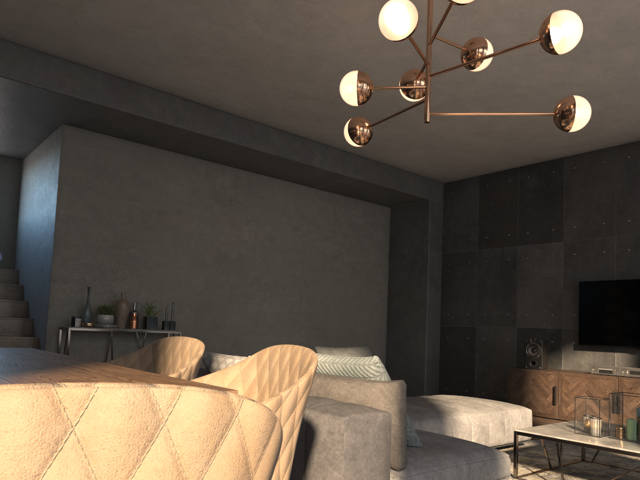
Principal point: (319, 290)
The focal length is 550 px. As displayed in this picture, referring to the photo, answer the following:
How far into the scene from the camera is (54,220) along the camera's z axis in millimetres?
5243

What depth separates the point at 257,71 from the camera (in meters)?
4.70

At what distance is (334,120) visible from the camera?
18.7ft

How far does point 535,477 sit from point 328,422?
204 centimetres

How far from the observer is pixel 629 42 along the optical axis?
13.2ft

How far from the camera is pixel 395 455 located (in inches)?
86.0

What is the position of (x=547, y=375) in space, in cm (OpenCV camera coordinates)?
(246, 91, 596)

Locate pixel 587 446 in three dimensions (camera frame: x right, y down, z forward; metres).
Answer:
(1.49, 0.87, 3.08)

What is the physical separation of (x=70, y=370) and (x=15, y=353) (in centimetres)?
64

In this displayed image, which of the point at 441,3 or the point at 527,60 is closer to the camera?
the point at 441,3

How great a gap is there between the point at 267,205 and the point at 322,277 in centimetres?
123

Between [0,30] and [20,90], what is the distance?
0.50m

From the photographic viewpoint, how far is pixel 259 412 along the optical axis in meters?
0.47

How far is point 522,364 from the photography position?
675cm

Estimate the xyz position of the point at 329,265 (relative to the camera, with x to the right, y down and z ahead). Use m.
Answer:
(0.12, -0.34, 7.43)

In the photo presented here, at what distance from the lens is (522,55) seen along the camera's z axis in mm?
4258

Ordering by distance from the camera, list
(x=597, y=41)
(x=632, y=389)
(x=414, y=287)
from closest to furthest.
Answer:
1. (x=597, y=41)
2. (x=632, y=389)
3. (x=414, y=287)

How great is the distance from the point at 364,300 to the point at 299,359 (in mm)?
6406

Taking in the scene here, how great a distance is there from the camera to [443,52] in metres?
4.26

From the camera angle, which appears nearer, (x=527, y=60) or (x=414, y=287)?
(x=527, y=60)

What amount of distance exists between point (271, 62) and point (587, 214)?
4.00m

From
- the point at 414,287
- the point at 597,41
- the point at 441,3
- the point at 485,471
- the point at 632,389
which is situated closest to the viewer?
the point at 485,471

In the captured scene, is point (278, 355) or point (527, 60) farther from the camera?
point (527, 60)
